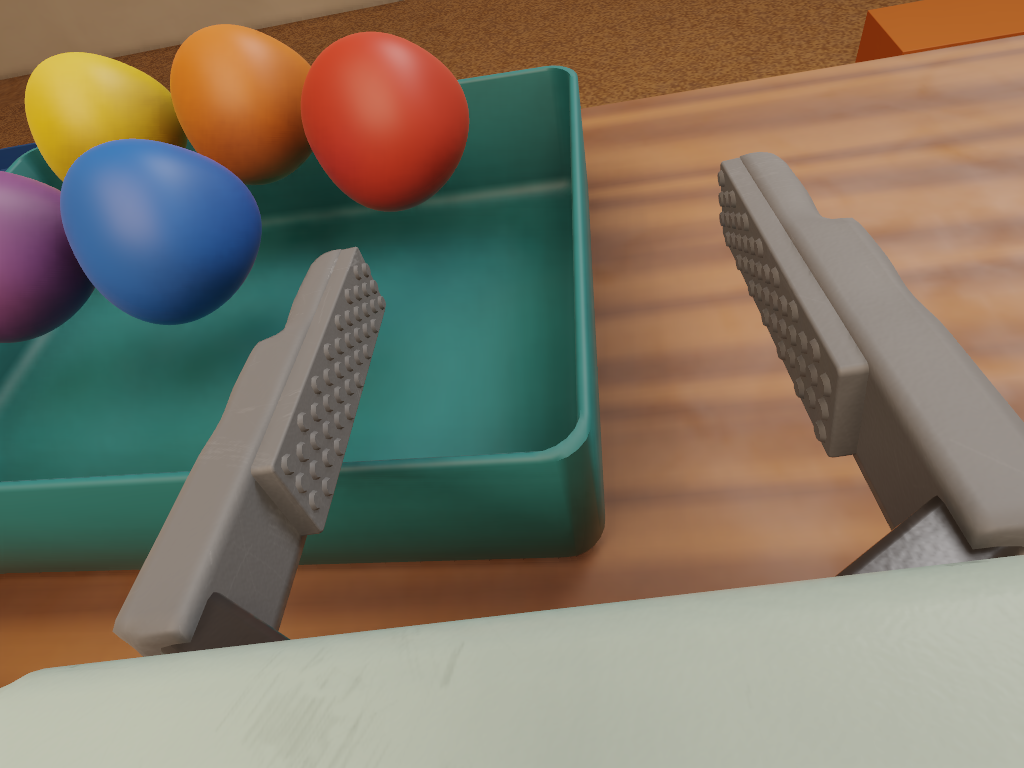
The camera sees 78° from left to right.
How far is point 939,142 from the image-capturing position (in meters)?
0.235

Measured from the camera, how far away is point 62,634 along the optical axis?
17.2 cm

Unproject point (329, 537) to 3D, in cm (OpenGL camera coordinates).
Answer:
(-4.4, -3.7, -15.2)

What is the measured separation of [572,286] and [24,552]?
0.176 m

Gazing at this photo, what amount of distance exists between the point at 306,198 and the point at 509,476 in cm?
18.9

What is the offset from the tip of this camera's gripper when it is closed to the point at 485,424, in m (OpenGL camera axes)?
(-0.013, -0.043, -0.056)

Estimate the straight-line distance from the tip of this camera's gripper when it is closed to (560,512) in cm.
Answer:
6.0

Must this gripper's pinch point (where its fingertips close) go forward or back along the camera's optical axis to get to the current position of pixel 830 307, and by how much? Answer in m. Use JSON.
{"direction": "back", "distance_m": 0.050}

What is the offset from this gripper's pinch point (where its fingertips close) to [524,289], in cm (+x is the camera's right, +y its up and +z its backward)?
(-0.1, 0.2, -8.9)

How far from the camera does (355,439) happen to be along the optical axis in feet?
0.631

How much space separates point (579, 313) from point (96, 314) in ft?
0.703

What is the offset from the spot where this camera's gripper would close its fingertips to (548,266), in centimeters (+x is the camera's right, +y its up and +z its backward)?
(0.8, 1.1, -9.5)

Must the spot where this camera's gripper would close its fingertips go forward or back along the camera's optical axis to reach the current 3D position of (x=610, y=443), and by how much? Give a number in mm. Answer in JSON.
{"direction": "forward", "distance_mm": 48}

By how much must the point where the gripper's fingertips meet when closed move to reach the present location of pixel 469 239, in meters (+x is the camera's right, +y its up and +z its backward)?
(-0.022, 0.024, -0.112)

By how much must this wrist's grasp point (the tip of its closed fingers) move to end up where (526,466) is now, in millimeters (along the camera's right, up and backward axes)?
(-3, -47, 9)

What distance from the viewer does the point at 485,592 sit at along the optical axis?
0.159m

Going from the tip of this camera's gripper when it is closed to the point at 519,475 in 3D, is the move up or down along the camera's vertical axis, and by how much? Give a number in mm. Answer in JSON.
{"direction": "down", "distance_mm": 49}

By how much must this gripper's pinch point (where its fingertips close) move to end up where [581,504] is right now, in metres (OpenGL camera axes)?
(0.010, -0.058, -0.007)

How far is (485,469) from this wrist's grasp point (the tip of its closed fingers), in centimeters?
5.0

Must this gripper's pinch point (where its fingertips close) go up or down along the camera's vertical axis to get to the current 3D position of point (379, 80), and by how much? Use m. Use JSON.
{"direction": "up", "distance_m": 0.041}
